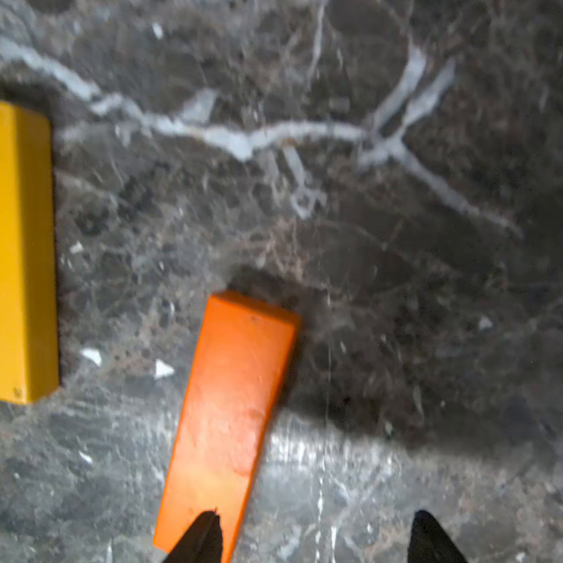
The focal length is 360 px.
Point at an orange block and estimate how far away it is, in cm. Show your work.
Location: (246, 341)
Endpoints: (180, 419), (261, 442)
Span in pixels = √((261 - 180)² + (442 - 419)²) = 84 px
Real span ≈ 2.8 cm
Distance from the camera = focal length × real span / span in pixels = 360 × 2.8 / 84 = 12.0 cm
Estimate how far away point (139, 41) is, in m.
0.113
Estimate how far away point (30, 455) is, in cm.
14.7
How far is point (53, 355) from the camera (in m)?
0.133
